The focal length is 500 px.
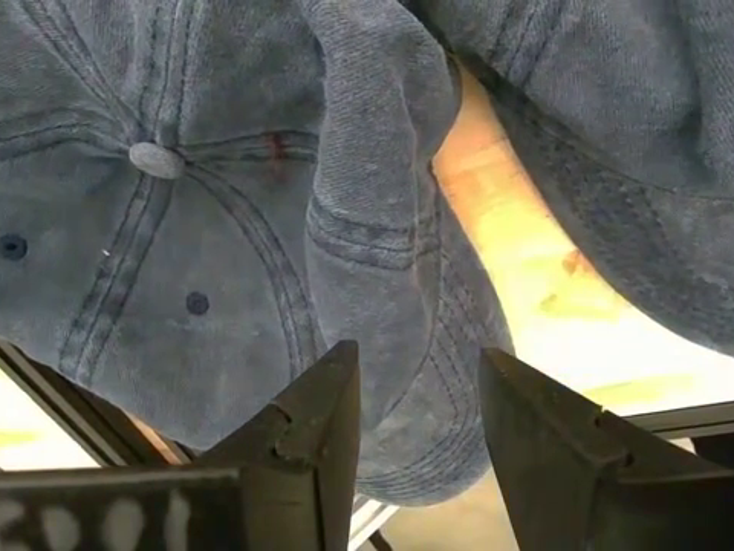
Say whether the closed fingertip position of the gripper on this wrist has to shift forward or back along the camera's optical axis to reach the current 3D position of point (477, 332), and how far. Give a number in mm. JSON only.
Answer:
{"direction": "forward", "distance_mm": 75}

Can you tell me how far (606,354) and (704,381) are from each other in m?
0.046

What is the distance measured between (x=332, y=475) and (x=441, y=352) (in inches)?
4.53

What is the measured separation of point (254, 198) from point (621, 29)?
4.89 inches

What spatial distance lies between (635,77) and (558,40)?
1.9 cm

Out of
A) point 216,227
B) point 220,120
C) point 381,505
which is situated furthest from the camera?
point 381,505

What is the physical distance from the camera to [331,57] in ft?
0.368

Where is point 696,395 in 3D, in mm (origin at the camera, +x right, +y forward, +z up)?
(151, 221, -55)

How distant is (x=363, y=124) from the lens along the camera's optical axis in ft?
0.388

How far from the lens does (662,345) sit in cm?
20.9

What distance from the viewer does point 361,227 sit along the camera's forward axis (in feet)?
0.439

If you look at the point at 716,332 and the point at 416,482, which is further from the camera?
the point at 416,482

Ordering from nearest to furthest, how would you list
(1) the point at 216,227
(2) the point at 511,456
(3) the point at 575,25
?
(2) the point at 511,456, (3) the point at 575,25, (1) the point at 216,227

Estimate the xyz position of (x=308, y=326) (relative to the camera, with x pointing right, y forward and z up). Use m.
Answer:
(-0.023, 0.192, -0.020)

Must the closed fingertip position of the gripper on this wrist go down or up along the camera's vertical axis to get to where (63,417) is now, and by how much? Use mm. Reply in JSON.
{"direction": "down", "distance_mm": 60}

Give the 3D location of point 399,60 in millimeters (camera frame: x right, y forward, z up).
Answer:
(8, 114, 49)

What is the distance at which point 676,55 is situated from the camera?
10.7 cm

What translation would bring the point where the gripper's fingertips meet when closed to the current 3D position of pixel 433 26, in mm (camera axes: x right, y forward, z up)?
(3, 10, 80)

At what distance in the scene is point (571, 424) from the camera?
0.068 m

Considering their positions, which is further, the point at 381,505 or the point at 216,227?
the point at 381,505

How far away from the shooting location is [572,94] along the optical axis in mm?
119

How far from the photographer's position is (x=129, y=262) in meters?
0.184

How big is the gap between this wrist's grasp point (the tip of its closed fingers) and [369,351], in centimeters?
5.2

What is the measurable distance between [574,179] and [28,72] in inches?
6.45

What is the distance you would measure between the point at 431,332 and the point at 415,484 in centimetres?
8.5

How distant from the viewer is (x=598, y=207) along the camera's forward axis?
0.508 feet

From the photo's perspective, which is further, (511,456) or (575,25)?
(575,25)
